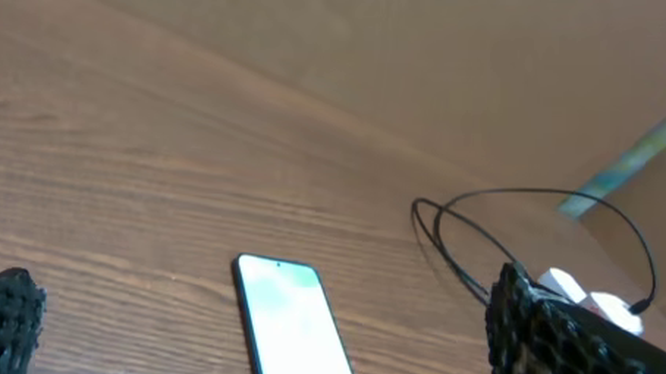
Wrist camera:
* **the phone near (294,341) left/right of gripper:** right
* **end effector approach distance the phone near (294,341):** 15.2 cm
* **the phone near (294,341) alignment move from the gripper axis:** right by 1.6 cm / down by 19.6 cm
